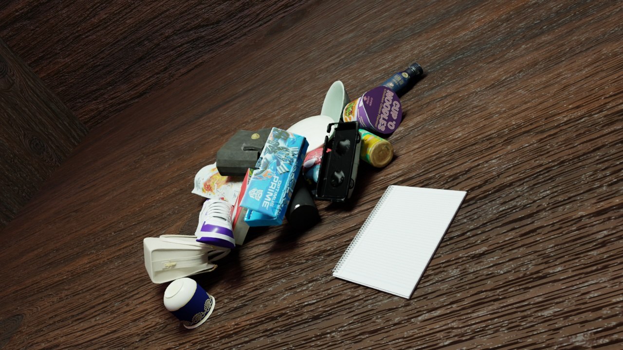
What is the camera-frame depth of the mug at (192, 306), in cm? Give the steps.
Edge pixels: (170, 283), (206, 319)
Real span across the line of sight ≈ 11.4 cm
Span in pixels = √((206 - 170)² + (319 - 283)²) = 51 px
Focal length ≈ 450 px
Distance from the camera = focal length · real span / span in pixels = 450 · 11.4 / 51 = 100.6 cm
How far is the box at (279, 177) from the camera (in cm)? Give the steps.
Edge pixels: (289, 132), (255, 226)
Real span across the line of sight ≈ 23.0 cm
Span in pixels = √((289 - 255)² + (226 - 132)²) = 100 px
Distance from the camera = focal length · real span / span in pixels = 450 · 23.0 / 100 = 103.5 cm
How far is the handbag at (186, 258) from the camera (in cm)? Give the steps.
Edge pixels: (144, 264), (230, 249)
Real span across the line of sight ≈ 21.3 cm
Span in pixels = √((230 - 144)² + (264 - 249)²) = 87 px
Distance from the camera = focal length · real span / span in pixels = 450 · 21.3 / 87 = 110.2 cm
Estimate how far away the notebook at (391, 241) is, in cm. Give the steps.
Edge pixels: (333, 275), (466, 192)
Real span across the line of sight ≈ 30.1 cm
Span in pixels = √((466 - 333)² + (275 - 192)²) = 157 px
Distance from the camera = focal length · real span / span in pixels = 450 · 30.1 / 157 = 86.3 cm
